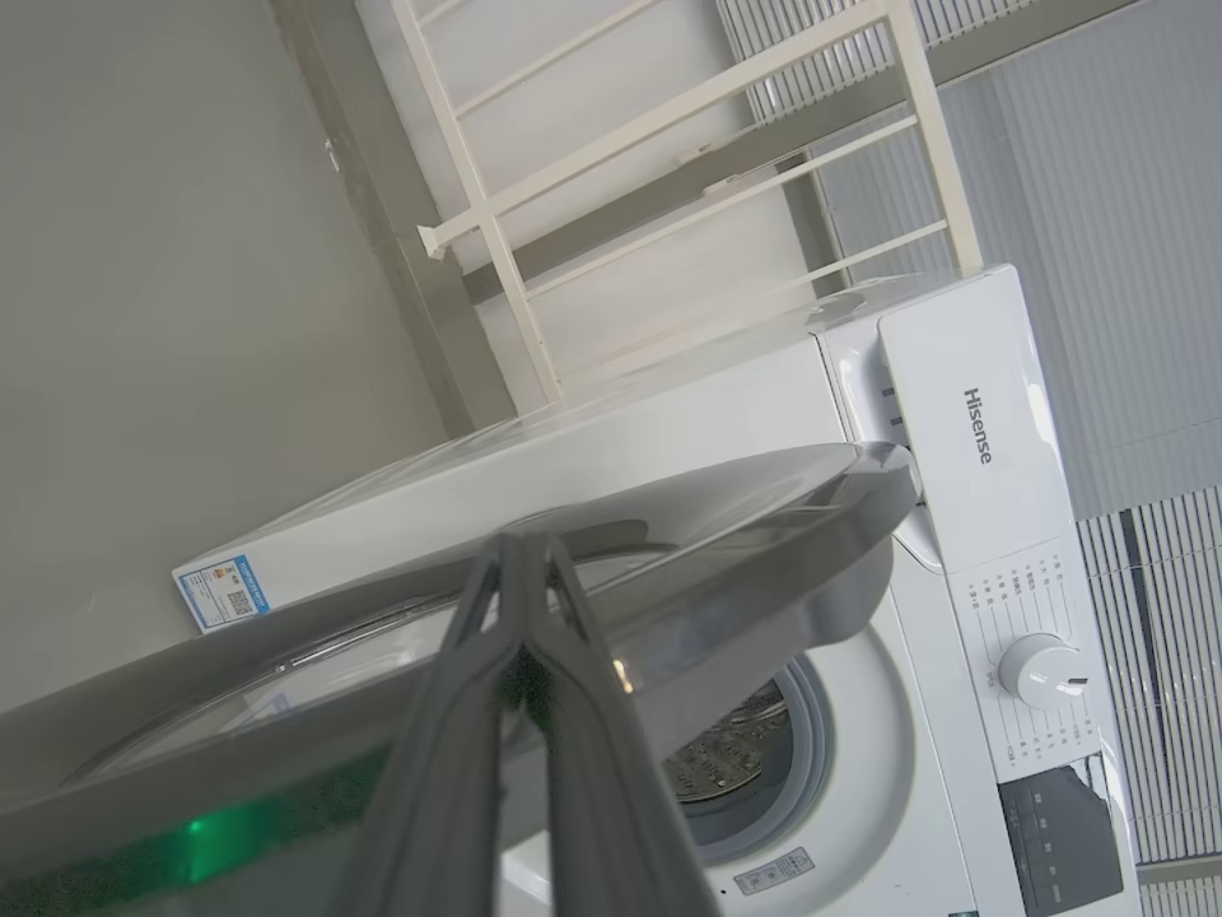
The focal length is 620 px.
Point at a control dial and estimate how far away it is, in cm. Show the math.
Location: (1031, 668)
Endpoints: (1007, 648), (1080, 695)
Size in pixels = sqrt((1080 - 1007)**2 + (695 - 648)**2) = 87 px
True size ~ 6.2 cm
Distance from the camera = focal length * true size / size in pixels = 620 * 6.2 / 87 = 44.2 cm
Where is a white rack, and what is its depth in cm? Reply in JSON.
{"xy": [652, 126], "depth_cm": 109.5}
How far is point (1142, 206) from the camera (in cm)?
100.2
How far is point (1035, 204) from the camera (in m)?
1.041
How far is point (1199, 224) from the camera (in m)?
0.984
